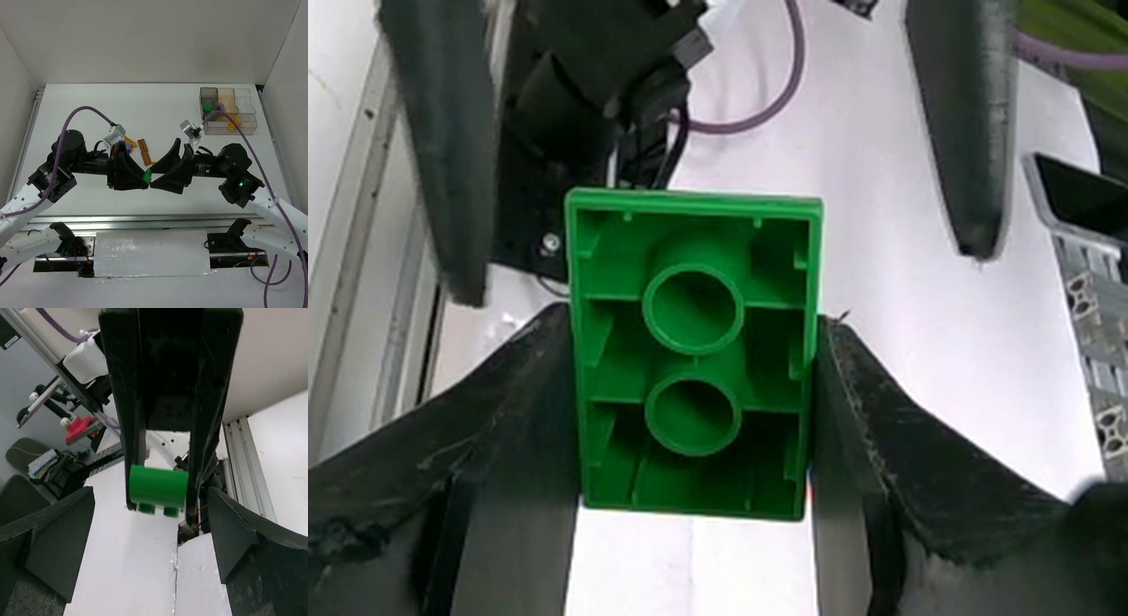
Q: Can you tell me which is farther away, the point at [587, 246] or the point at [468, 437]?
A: The point at [587, 246].
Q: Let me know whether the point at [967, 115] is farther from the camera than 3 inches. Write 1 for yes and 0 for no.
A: 1
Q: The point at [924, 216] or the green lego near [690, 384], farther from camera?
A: The point at [924, 216].
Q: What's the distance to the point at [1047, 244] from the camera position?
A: 33.4 inches.
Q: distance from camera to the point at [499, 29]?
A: 24.1 inches.
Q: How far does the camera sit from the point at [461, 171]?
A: 5.3 inches.
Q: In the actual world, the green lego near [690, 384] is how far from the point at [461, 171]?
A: 1.7 inches.
